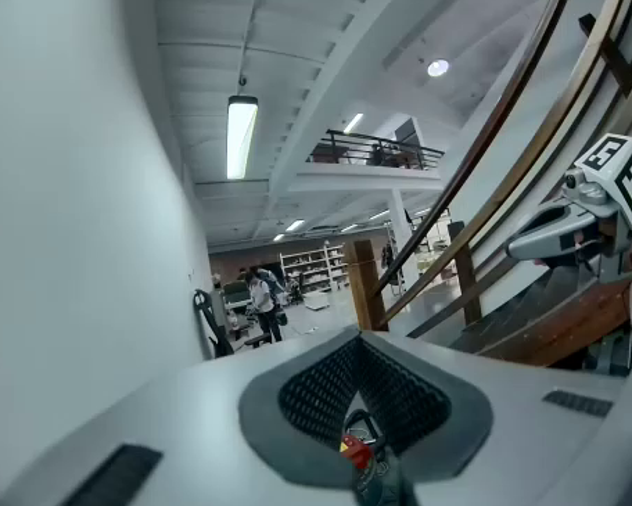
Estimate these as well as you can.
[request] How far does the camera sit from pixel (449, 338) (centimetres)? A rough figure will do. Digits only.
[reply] 206
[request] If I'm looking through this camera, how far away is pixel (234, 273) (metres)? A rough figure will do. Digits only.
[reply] 6.13
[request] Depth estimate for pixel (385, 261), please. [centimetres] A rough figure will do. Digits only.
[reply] 546
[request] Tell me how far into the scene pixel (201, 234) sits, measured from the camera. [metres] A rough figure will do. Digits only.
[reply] 3.19
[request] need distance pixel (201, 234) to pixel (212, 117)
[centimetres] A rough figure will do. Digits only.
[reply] 204
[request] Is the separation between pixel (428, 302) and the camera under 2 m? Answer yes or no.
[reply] no
